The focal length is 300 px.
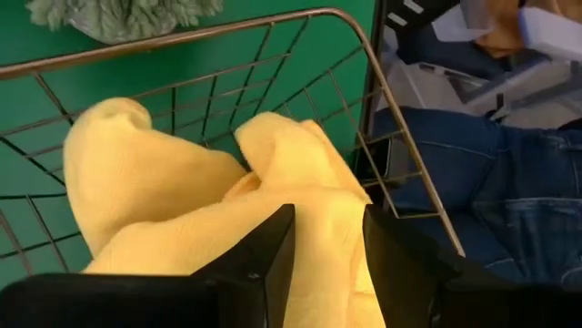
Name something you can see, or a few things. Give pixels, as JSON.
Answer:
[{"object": "square basket", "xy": [364, 55]}]

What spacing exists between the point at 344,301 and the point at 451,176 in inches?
19.83

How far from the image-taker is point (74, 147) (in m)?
0.110

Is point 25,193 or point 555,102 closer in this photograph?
point 25,193

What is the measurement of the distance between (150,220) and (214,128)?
0.144 meters

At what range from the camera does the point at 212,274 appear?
0.058m

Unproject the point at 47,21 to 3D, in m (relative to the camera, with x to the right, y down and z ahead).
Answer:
(-0.130, -0.077, 0.154)

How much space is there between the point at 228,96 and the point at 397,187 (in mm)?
180

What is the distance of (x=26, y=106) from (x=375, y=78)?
0.325 m

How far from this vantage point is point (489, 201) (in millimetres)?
530

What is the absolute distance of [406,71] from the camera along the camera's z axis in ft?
3.693

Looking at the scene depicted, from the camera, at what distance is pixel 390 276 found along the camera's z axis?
78 millimetres

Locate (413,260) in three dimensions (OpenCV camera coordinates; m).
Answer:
(0.027, 0.021, 0.066)

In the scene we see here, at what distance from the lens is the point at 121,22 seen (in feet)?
0.535

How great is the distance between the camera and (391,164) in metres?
0.274

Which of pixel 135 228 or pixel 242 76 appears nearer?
pixel 135 228

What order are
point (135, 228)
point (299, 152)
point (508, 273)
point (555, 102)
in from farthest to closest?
point (555, 102), point (508, 273), point (299, 152), point (135, 228)

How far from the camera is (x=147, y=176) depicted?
0.400 ft
